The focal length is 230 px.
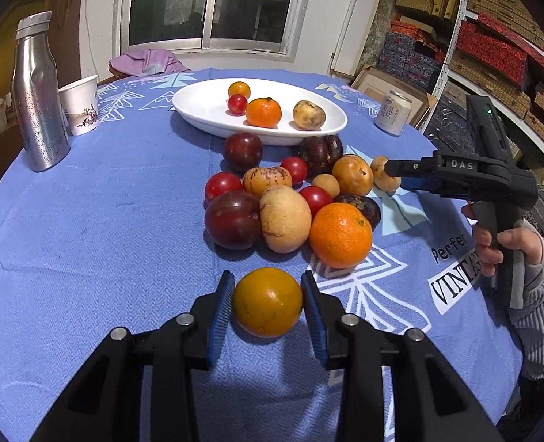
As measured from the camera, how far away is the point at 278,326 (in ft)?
0.325

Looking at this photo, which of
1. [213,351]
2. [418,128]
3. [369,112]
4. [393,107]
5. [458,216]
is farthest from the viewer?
[418,128]

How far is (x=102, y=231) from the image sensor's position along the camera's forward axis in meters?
0.142

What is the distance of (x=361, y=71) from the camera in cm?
131.1

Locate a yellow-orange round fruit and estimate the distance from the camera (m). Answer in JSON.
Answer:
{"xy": [267, 302], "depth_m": 0.099}

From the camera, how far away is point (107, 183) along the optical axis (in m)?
0.177

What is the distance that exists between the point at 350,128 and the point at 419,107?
104.7 centimetres

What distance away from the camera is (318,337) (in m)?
0.072

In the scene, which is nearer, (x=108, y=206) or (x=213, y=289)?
(x=213, y=289)

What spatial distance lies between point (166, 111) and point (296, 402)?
388 millimetres

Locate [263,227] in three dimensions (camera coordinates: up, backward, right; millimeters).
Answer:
(-4, -144, -6)

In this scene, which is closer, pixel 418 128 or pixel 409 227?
pixel 409 227

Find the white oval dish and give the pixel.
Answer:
[196, 109]

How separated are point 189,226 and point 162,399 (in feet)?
0.451

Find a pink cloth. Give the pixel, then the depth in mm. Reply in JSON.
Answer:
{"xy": [145, 62], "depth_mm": 744}

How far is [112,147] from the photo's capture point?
22.0cm

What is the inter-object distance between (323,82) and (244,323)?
70.4cm

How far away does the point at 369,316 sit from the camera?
13.8 cm

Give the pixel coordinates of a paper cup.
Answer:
[79,106]

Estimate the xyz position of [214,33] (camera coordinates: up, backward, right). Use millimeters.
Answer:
(1196, -1026, -356)

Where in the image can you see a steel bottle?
[37,95]

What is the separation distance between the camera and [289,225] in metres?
0.138
